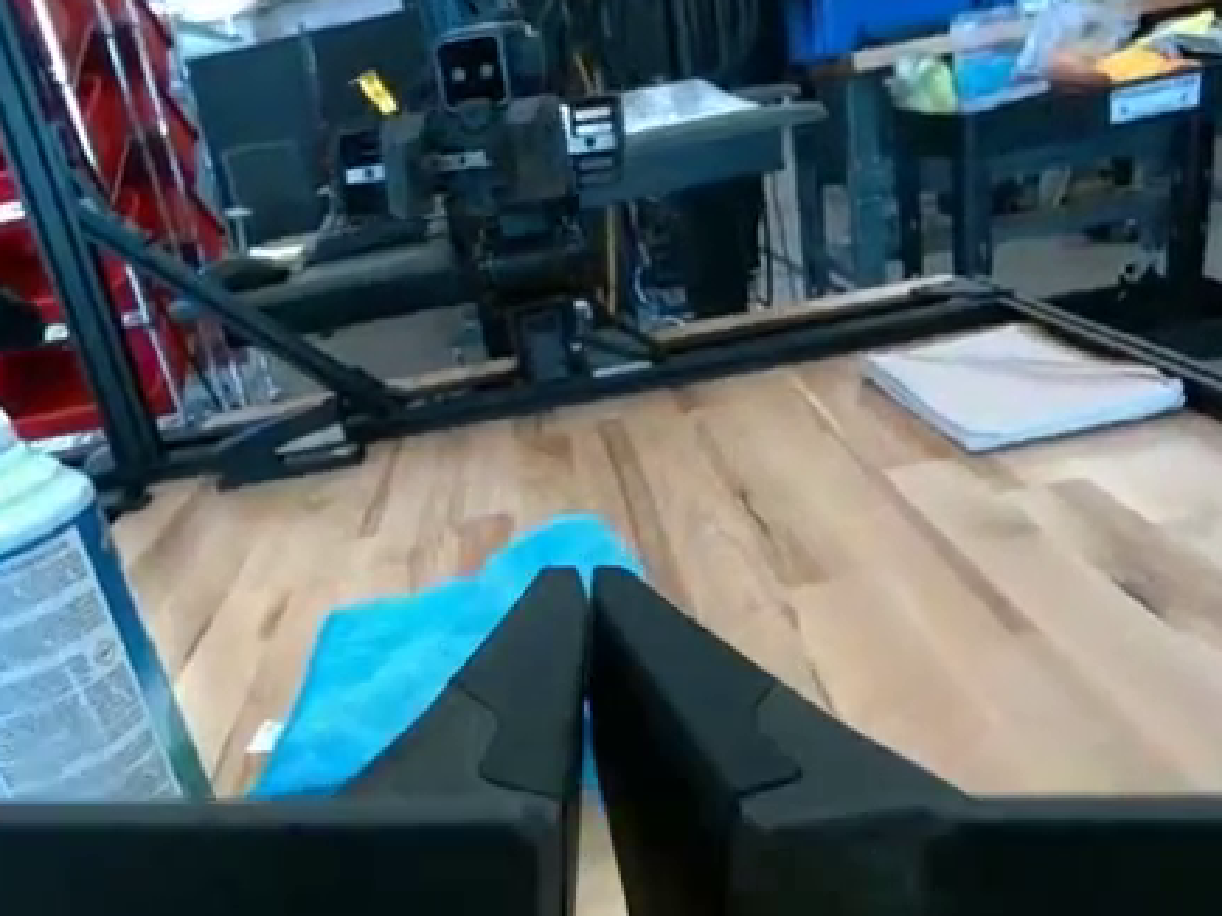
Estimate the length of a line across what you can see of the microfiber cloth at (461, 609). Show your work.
True span ≈ 18.2 cm
Endpoints: (276, 743), (589, 518)
Span in the image = √((589 − 276)² + (743 − 518)²) = 385 px
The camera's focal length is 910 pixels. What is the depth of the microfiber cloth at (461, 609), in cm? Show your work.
Depth = focal length × true span / span in the image = 910 × 18.2 / 385 = 43.0 cm
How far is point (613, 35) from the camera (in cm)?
177.9
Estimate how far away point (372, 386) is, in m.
0.796
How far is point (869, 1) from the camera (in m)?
2.783
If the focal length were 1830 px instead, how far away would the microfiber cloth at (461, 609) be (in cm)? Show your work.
Depth = focal length × true span / span in the image = 1830 × 18.2 / 385 = 86.5 cm
